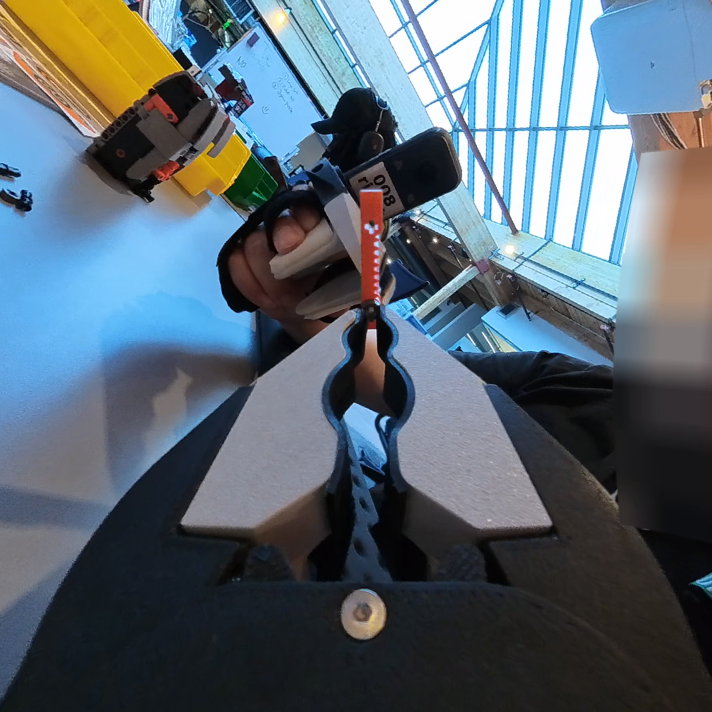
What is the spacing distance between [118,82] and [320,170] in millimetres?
438

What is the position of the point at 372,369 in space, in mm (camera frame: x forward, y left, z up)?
(416, -21, -14)

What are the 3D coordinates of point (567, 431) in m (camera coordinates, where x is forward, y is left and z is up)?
(0.394, -0.225, -0.078)

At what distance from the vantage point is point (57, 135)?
31.8 cm

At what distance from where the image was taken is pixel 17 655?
96 mm

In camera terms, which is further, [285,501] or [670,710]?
[285,501]

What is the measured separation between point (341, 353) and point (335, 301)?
11.2 cm

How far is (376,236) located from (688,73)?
253.8 centimetres

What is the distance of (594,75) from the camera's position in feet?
14.558

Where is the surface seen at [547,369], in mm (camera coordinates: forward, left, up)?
(454, -235, -16)

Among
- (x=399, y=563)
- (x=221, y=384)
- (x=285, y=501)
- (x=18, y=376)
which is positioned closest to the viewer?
(x=285, y=501)

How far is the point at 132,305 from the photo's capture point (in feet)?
0.775

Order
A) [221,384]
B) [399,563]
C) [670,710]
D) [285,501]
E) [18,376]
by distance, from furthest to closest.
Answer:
1. [399,563]
2. [221,384]
3. [18,376]
4. [285,501]
5. [670,710]

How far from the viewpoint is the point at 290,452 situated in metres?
0.079

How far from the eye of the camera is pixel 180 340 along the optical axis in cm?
25.5

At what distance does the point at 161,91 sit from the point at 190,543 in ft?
1.342

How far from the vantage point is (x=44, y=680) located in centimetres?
5.1

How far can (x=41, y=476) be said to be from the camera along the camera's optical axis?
0.419 ft

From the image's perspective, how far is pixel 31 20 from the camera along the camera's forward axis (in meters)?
0.446

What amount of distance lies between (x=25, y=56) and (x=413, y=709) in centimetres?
55.6

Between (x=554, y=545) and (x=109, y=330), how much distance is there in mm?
216

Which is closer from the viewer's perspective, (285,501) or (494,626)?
(494,626)
